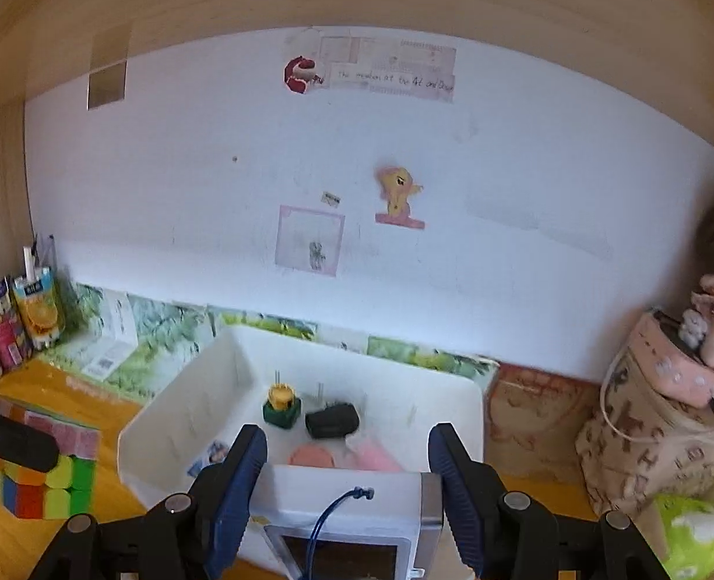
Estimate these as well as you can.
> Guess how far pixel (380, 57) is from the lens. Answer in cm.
About 28.9 centimeters.
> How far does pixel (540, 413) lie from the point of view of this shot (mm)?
About 401 millimeters.
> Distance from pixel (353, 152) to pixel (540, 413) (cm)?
About 38.1 centimeters.
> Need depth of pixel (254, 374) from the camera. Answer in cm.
About 43.8 centimeters.
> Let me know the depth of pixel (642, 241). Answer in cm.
About 29.8 centimeters.
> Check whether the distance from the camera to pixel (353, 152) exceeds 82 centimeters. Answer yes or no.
No.
